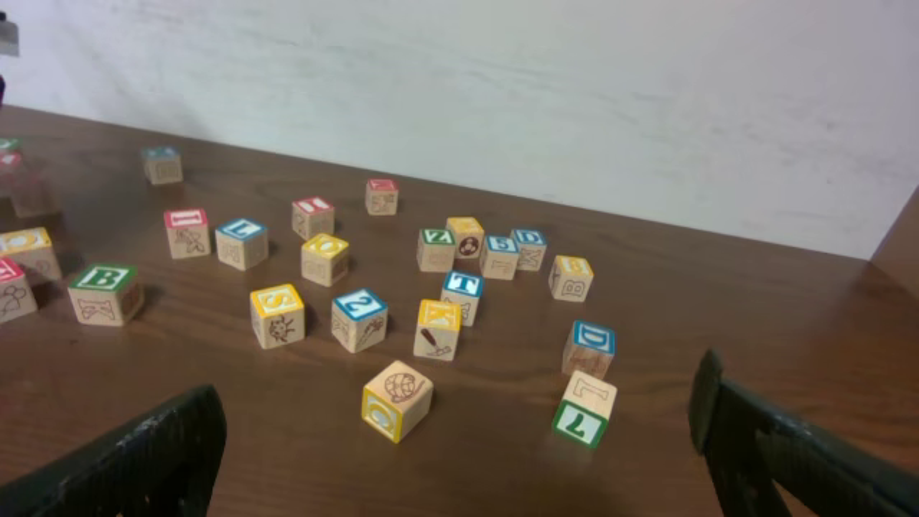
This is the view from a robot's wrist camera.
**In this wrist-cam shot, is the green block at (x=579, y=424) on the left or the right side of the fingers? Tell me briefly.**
Easy: right.

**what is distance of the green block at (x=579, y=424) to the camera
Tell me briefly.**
Estimated at 29.3 centimeters.

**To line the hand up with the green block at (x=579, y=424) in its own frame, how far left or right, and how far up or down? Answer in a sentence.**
Go 7.7 centimeters to the right and 14.7 centimeters down.

